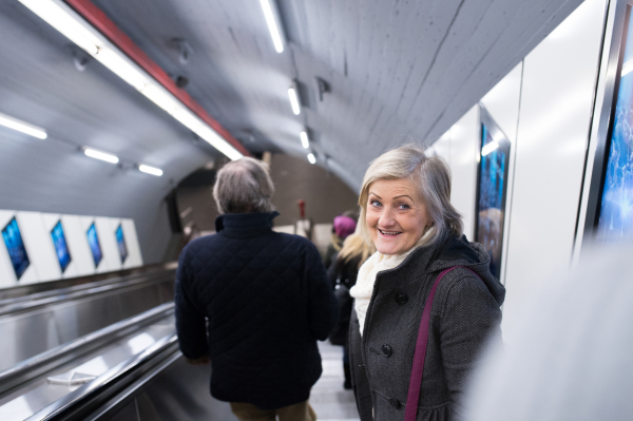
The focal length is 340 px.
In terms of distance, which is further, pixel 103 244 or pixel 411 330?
pixel 103 244

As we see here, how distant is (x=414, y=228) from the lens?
1.13 m

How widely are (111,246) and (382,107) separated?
25.5 ft

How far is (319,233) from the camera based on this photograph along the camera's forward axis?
13.0 meters

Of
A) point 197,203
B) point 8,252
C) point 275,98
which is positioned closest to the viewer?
point 8,252

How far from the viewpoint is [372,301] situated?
1145 mm

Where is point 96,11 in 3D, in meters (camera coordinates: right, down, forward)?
(-2.46, -2.23, 3.79)

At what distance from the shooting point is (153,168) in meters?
10.2

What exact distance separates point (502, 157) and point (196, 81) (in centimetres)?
623

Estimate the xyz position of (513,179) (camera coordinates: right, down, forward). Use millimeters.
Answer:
(1078, -168, 1853)

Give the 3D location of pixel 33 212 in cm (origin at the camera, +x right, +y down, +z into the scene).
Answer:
(-491, 4, 586)

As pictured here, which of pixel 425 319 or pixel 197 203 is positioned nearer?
pixel 425 319

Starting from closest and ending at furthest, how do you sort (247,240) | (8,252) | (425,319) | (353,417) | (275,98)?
(425,319)
(247,240)
(353,417)
(8,252)
(275,98)

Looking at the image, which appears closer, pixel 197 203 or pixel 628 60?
pixel 628 60

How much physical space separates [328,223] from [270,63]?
8.64m

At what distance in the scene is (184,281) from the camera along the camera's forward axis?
6.18 ft

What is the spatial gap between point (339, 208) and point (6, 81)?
10102 millimetres

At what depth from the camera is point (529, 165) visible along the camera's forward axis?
1.68m

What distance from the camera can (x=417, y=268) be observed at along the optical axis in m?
1.08

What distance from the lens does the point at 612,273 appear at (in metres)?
0.26

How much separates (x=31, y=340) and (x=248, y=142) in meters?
8.94

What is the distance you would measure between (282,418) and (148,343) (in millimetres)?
1742

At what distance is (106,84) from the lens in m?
5.95
